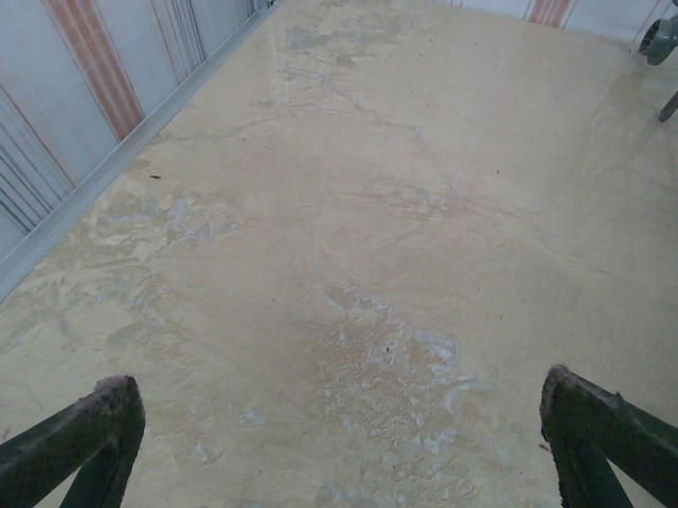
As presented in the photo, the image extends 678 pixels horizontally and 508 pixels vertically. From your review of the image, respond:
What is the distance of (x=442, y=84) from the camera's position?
32.6cm

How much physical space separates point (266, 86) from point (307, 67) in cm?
4.1

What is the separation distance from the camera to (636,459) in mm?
66

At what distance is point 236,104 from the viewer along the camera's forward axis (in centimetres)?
30.5

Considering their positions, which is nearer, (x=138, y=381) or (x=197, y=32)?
(x=138, y=381)

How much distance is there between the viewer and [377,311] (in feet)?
0.700

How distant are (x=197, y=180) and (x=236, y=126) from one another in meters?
0.056

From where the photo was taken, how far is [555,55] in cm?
35.3

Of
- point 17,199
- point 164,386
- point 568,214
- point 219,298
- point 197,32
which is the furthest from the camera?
point 197,32

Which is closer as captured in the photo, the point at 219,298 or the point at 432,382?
the point at 432,382

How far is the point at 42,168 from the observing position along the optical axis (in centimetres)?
28.7

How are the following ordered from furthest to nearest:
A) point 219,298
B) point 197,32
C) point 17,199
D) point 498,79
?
point 197,32, point 498,79, point 17,199, point 219,298

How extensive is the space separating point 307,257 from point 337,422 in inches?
3.48

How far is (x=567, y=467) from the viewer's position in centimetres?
8.3

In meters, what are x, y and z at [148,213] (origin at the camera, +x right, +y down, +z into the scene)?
(-0.111, -0.023, 0.245)

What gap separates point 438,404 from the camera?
0.616ft

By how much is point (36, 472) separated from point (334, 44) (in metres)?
0.362

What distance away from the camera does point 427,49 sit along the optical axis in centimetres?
35.4

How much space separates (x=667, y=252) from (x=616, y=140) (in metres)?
0.097

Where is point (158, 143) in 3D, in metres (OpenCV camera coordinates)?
(-0.120, -0.073, 0.280)

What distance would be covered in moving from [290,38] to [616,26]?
12.38 inches

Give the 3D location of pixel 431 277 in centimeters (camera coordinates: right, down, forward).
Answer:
(5.3, 1.4, 22.5)

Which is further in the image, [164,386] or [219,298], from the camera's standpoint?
[219,298]
